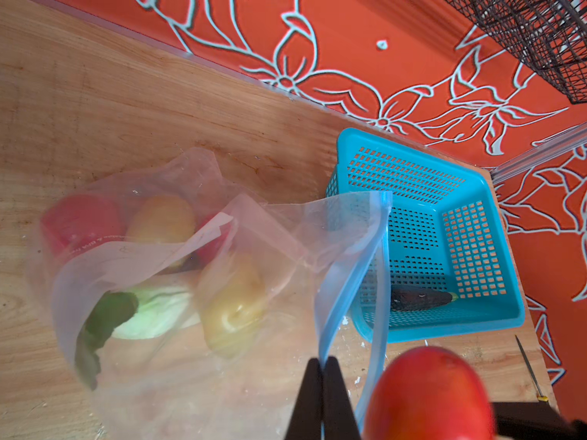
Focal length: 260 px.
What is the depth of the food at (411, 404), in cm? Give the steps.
Actual size ≈ 4.4 cm
Edges: (368, 404), (490, 404)
Size in the image = 490 - 368 = 122 px
Depth = focal length · actual size / size in the image = 260 · 4.4 / 122 = 9.4 cm
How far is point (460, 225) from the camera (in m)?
0.537
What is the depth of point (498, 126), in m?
0.625
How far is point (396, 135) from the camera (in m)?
0.623
